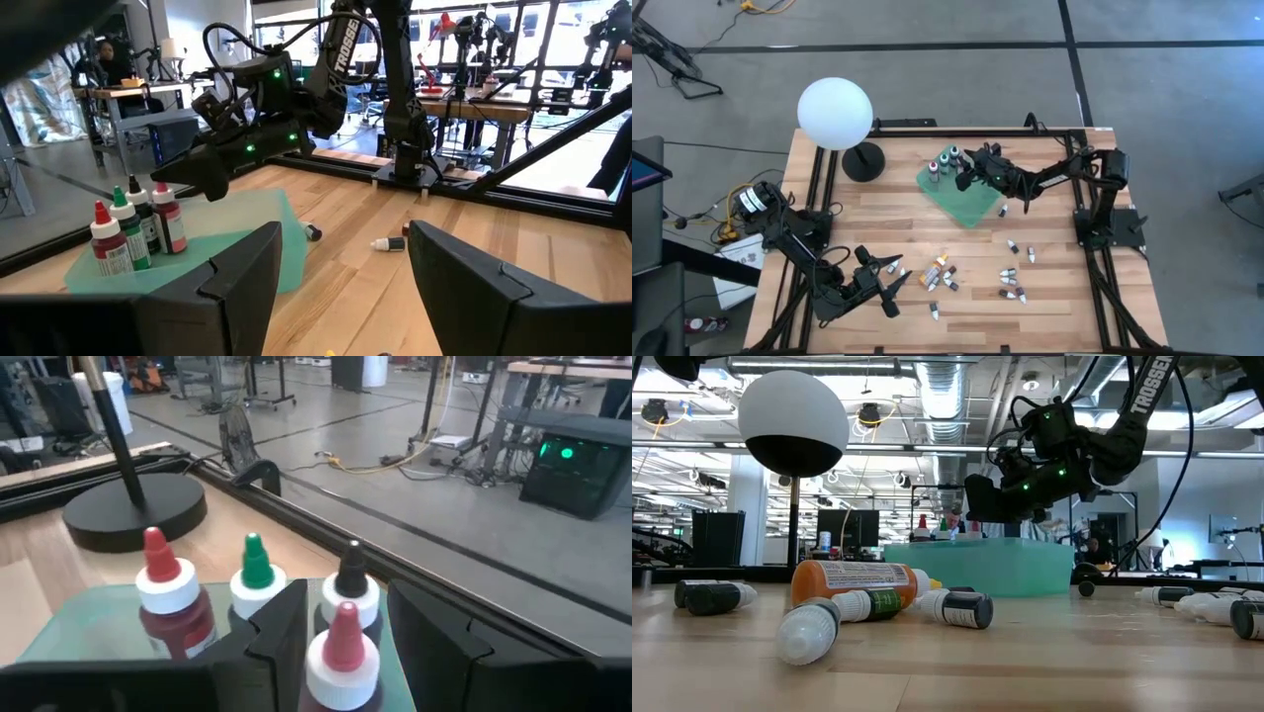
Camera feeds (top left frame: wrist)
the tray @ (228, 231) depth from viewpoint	0.53 meters
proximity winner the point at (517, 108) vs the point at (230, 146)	the point at (230, 146)
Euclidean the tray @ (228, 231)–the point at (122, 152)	3.12 meters
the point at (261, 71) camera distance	0.39 meters
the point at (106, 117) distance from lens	3.18 meters
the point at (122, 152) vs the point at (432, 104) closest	the point at (432, 104)
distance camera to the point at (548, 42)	1.77 meters
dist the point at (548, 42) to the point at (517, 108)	0.55 meters
